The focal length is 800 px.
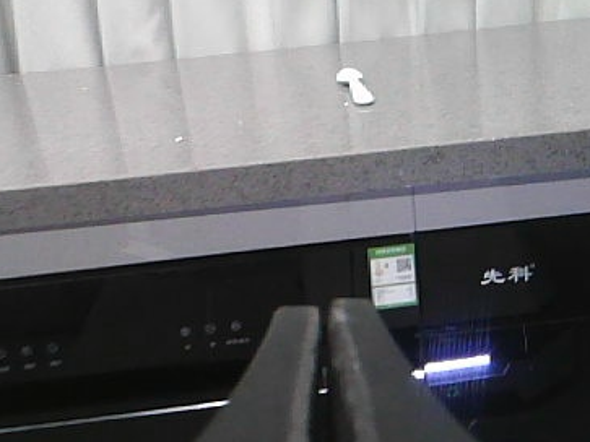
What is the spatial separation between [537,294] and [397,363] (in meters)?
0.722

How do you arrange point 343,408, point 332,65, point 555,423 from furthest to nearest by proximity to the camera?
point 332,65 → point 555,423 → point 343,408

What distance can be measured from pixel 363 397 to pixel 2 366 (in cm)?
76.2

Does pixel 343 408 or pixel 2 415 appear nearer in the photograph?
pixel 343 408

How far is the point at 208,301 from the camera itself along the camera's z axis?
0.775 m

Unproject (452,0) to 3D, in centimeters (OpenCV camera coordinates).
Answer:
(26.0, -36.2, 128.8)

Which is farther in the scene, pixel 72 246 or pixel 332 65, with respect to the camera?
pixel 332 65

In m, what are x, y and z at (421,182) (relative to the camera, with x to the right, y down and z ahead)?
(0.117, -0.035, 0.731)

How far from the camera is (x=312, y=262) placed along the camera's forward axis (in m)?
0.765

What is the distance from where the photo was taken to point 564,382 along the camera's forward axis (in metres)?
0.820

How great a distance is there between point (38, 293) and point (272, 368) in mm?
709

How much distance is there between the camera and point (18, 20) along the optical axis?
129.0 cm

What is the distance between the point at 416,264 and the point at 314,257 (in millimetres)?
98

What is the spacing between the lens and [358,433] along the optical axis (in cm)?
9.0

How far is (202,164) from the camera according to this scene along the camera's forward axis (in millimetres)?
733

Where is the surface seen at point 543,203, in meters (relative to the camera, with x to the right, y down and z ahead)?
(0.234, -0.016, 0.748)

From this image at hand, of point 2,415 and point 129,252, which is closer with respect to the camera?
point 129,252

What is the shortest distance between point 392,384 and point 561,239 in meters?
0.712

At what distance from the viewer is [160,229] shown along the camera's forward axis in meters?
0.745

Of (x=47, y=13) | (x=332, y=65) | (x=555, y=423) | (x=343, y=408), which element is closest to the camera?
(x=343, y=408)

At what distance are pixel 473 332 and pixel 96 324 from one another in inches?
14.34

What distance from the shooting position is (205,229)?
2.451 feet

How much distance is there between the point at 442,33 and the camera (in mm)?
1281
